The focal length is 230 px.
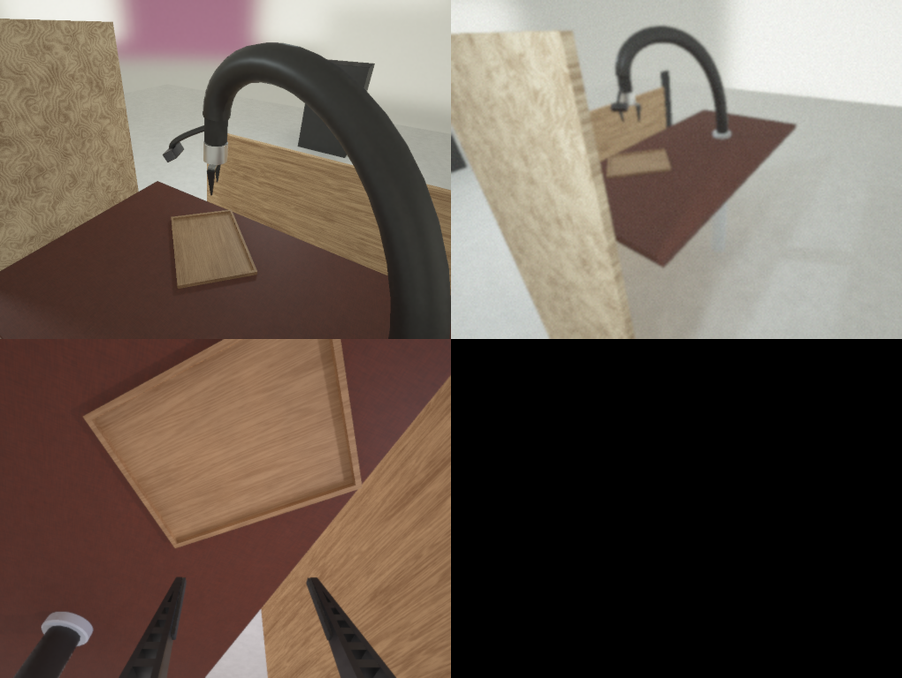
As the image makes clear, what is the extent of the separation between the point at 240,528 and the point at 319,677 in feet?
2.07

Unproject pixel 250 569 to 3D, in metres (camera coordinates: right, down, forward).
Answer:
(0.040, 0.098, 0.365)

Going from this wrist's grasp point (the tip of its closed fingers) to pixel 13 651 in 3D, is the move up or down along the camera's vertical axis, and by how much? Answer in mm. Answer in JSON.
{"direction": "down", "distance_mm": 301}

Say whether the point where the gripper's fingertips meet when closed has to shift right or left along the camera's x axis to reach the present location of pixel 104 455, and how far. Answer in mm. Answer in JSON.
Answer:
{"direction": "left", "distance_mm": 158}

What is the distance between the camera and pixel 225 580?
0.38 m

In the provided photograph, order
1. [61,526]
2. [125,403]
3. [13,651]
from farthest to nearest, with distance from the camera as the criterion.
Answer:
[13,651] → [61,526] → [125,403]

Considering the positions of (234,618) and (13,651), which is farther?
(13,651)

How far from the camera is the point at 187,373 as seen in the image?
8.88 inches

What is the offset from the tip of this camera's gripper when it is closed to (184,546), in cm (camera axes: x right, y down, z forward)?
(-7.3, 2.0, 22.8)

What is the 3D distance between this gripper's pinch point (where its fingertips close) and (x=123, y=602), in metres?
0.39

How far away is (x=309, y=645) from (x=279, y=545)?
0.61 metres

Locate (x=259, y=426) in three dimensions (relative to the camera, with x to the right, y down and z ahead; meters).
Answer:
(0.037, -0.089, 0.249)

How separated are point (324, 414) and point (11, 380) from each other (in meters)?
0.33

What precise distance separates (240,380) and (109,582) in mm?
374

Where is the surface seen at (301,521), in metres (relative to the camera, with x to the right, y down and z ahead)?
(0.103, 0.018, 0.313)

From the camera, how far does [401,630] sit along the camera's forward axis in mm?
503

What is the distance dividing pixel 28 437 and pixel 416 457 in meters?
0.83

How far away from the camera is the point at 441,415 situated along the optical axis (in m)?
0.60

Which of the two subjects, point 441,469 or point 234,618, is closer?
point 234,618

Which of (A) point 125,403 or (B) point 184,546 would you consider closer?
(A) point 125,403

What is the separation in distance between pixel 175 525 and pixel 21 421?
0.695ft

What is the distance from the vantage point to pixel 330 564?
2.617ft

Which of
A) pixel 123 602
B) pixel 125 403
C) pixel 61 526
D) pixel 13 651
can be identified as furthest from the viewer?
pixel 13 651

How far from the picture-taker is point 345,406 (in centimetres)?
22.8

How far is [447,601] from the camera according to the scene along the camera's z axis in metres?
0.45

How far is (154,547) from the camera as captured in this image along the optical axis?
0.35 m

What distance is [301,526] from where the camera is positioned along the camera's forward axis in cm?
31.8
